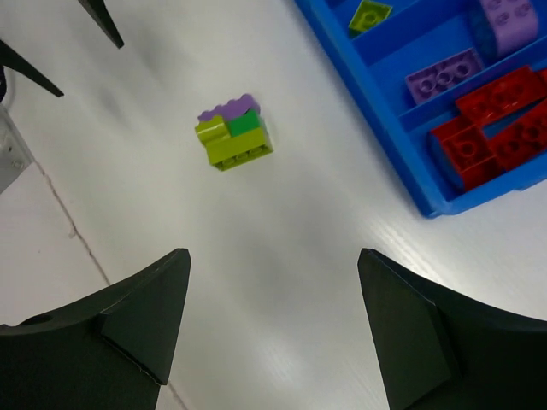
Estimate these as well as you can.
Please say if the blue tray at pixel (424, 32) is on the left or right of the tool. From what I can see, right.
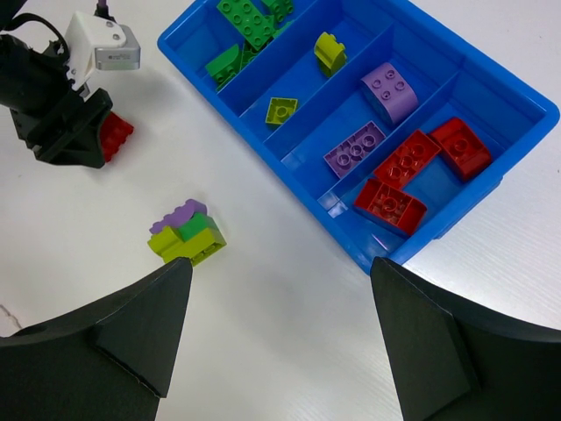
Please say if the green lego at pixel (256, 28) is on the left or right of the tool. From what I can see, left.
